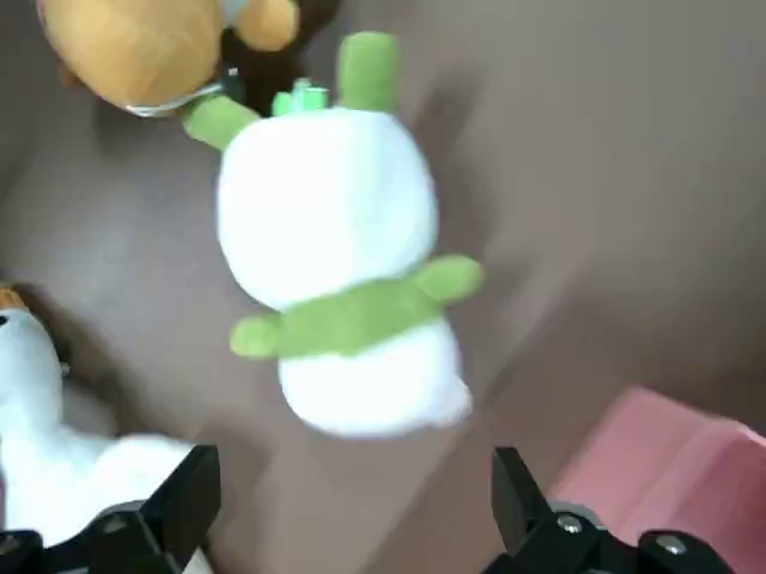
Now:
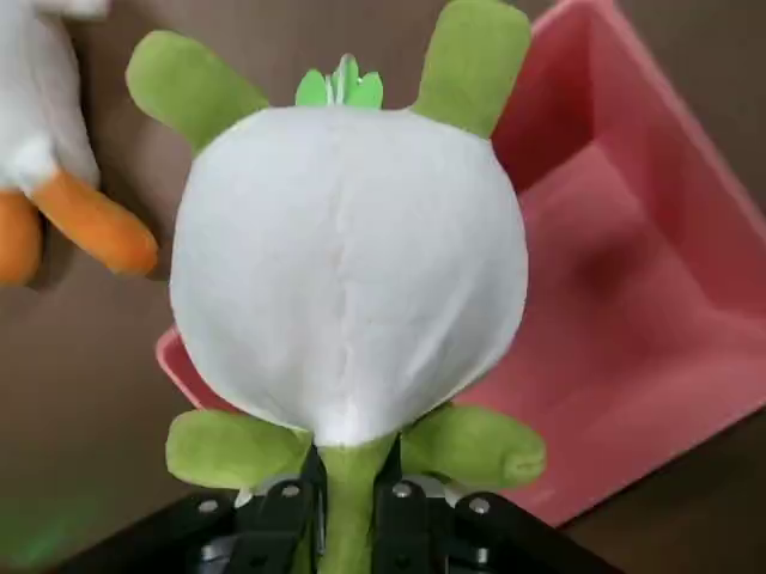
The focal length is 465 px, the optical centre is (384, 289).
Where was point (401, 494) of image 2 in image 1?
on the gripper
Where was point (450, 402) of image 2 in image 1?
moved
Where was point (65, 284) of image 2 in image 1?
out of view
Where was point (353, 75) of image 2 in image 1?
moved
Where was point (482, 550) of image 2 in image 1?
on the gripper
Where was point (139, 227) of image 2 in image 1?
out of view
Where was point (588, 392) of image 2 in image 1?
out of view
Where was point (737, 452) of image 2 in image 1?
out of view
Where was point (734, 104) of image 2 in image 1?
out of view
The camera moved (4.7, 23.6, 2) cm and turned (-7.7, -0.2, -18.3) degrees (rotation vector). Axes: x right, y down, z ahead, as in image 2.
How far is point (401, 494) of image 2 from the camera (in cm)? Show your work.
Same point in image 1: it moves with the camera, so can't triangulate
Estimated depth: about 10.7 cm
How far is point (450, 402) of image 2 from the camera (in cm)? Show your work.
Same point in image 1: it moved, so can't triangulate
Estimated depth: about 14.5 cm
